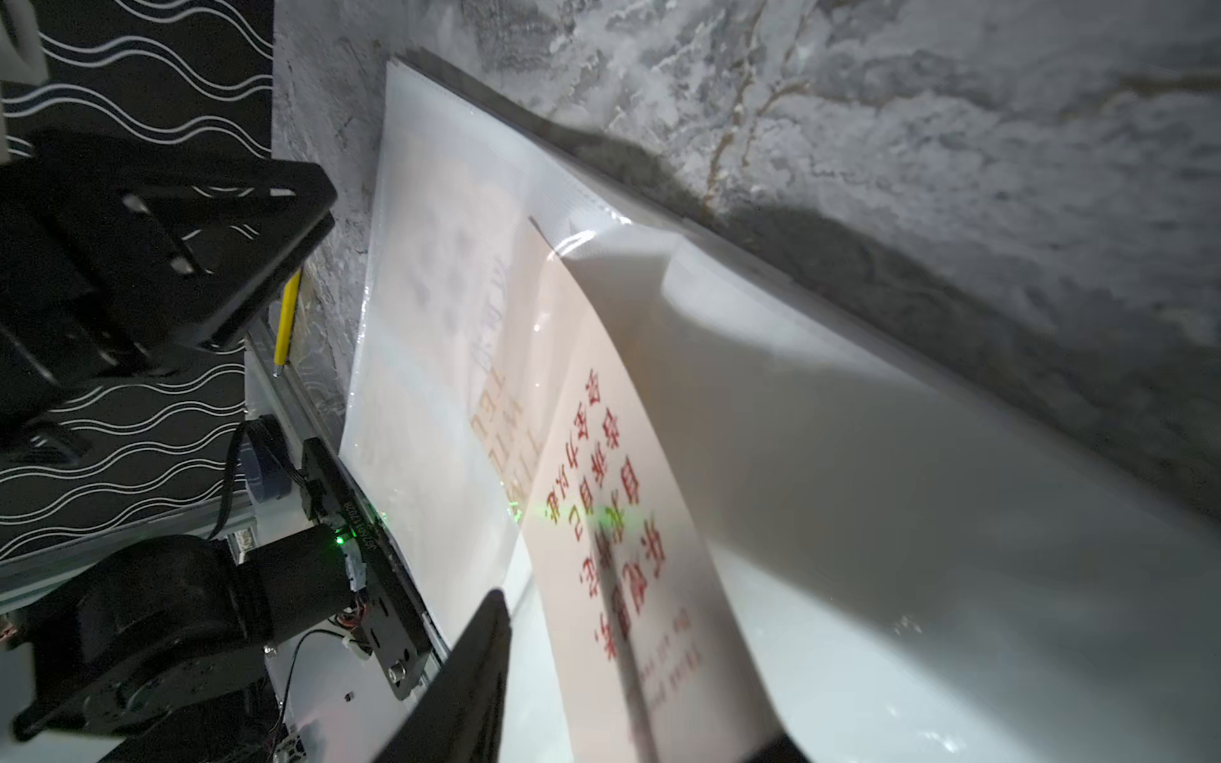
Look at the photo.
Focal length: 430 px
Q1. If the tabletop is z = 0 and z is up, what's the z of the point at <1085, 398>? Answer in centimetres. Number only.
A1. 0.0

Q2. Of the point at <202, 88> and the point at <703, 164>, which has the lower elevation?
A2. point at <703, 164>

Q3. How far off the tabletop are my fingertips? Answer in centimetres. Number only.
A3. 5.5

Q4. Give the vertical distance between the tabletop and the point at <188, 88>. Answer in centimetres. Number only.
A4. 3.7

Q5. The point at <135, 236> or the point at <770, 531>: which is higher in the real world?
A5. point at <135, 236>

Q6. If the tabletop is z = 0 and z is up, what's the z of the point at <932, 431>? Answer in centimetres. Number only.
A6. 2.0

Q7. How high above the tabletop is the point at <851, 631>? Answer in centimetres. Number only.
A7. 1.6

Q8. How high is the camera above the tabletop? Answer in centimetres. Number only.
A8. 12.0

